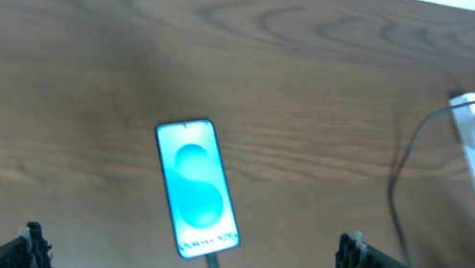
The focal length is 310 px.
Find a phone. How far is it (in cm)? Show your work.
Location: (206, 231)
Edge pixels: (185, 122), (210, 253)
Size in the image = √((210 - 185)² + (253 - 122)²) = 133 px
True size ≈ 15.7 cm
Depth = focal length · true size / size in the image = 310 · 15.7 / 133 = 36.6 cm
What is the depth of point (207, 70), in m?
0.427
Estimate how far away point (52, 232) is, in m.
0.323
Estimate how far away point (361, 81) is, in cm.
49.6
